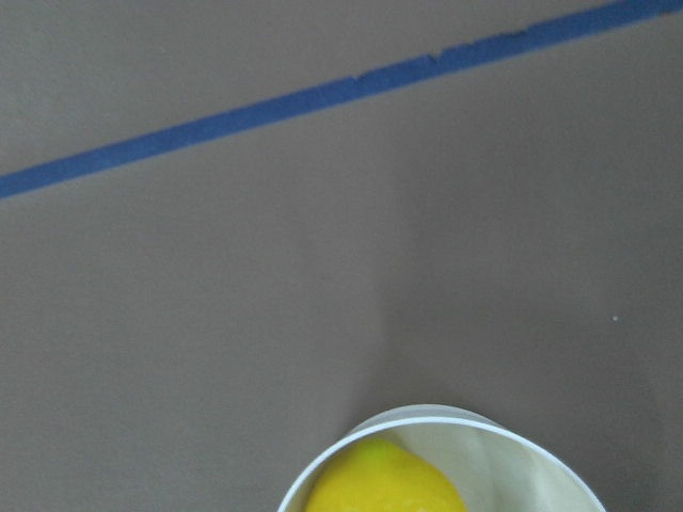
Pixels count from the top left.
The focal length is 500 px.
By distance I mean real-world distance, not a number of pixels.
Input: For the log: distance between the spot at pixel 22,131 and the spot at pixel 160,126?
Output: ~6.2 cm.
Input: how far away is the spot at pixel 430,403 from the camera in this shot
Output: ~19.9 cm.
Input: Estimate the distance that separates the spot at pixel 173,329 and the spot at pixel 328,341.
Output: ~6.6 cm.
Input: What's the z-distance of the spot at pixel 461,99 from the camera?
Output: ~19.1 cm.
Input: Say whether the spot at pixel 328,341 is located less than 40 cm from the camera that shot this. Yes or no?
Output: Yes.
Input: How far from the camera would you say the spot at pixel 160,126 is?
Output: ~20.6 cm.
